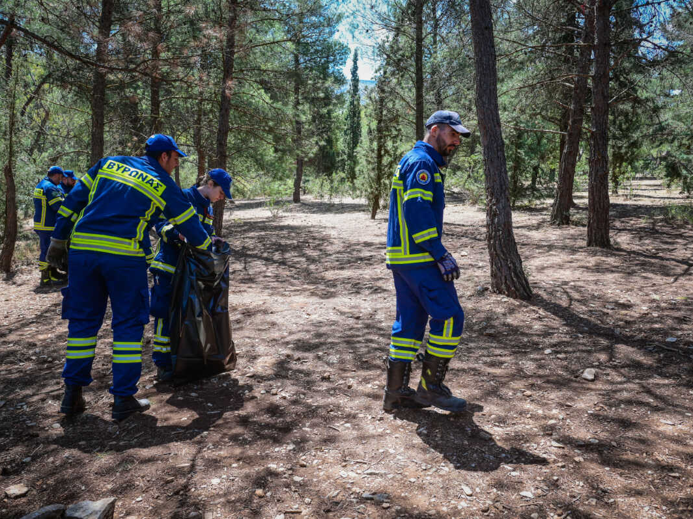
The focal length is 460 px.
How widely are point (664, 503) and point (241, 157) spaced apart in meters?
14.6

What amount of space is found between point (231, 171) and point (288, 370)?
36.6 feet

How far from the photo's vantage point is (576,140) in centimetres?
1166

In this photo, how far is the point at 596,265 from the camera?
742cm

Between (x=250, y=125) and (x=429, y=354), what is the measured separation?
10.3 m

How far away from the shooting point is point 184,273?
395cm

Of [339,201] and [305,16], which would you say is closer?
[305,16]

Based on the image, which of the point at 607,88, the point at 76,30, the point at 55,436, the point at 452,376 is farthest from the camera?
the point at 607,88

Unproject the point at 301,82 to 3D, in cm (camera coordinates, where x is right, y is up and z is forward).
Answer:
(-119, 465, 1211)

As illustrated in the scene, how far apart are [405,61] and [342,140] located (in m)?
34.5

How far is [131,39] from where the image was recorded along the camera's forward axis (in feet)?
22.8

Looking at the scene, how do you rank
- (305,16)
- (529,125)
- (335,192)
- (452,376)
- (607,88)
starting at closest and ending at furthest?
(452,376) → (607,88) → (305,16) → (529,125) → (335,192)

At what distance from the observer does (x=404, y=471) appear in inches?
108

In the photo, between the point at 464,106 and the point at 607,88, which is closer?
the point at 607,88

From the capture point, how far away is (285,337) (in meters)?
5.31

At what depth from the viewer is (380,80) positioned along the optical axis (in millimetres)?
15509

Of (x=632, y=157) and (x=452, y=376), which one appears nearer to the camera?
(x=452, y=376)

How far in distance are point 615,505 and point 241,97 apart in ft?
45.0

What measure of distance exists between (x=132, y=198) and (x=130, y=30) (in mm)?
4743

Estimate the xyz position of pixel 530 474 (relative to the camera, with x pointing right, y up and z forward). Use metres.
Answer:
(1.06, -1.24, 2.66)

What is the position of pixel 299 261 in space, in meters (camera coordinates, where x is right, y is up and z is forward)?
(-1.03, -0.04, 10.07)

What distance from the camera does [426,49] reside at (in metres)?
14.5

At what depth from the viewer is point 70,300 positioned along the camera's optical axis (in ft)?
11.4
